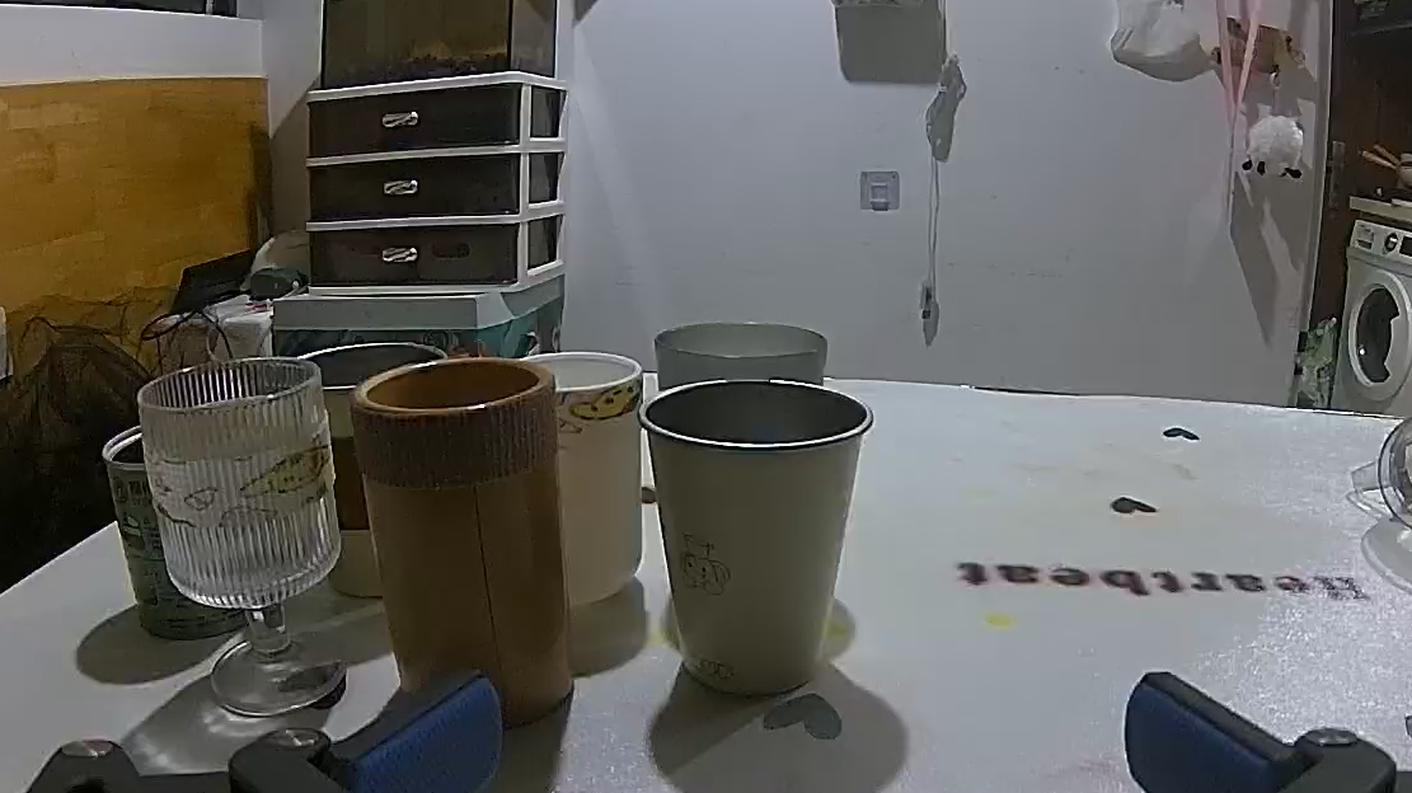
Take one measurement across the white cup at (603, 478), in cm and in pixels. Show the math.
True size ≈ 10.2 cm
Edge pixels: (582, 353), (622, 586)
Size in the image = √((622 − 582)² + (586 − 353)²) = 236 px
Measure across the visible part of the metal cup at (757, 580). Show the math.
True size ≈ 11.7 cm
Edge pixels: (757, 381), (757, 693)
Size in the image = 693 − 381 = 312 px
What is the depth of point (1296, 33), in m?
1.127
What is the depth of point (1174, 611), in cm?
40.4
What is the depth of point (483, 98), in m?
1.071
